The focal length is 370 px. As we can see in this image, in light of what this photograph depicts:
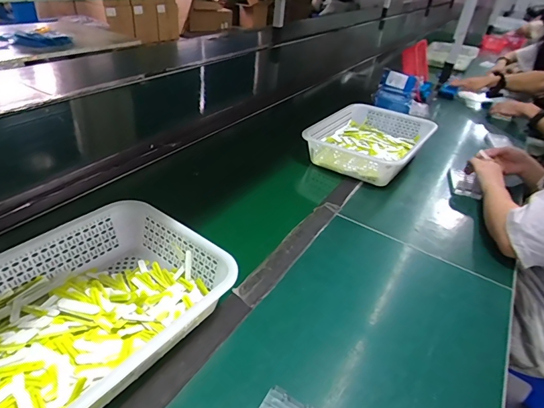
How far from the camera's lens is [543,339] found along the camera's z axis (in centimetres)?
81.9

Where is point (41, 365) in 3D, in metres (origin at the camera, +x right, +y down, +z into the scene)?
(-0.245, 0.172, 0.399)

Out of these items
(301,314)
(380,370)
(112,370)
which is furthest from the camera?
(301,314)

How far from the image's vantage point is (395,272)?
673 millimetres

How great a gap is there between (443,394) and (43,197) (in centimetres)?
75.9

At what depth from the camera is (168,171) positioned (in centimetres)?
99.1

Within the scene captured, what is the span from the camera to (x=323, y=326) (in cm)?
56.6

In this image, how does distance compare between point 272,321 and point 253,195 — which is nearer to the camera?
point 272,321

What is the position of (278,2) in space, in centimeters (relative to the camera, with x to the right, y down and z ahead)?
(3.2, -106.1, 197.4)

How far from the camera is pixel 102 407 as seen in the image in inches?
16.66

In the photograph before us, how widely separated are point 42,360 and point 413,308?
526 mm

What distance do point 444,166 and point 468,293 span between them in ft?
1.743

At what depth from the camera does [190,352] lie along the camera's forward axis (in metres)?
0.495

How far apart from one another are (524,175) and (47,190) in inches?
47.32

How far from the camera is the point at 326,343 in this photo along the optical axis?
54.1 cm

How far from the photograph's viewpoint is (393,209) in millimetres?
836

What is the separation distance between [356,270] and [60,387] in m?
0.468

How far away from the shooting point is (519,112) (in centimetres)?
149.1

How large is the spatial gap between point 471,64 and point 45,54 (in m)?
2.471

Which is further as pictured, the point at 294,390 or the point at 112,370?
the point at 294,390

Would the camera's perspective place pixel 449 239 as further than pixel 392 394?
Yes

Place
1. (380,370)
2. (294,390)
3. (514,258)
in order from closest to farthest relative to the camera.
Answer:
(294,390) < (380,370) < (514,258)

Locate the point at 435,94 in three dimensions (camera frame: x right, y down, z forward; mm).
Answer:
(794, -532, 1821)
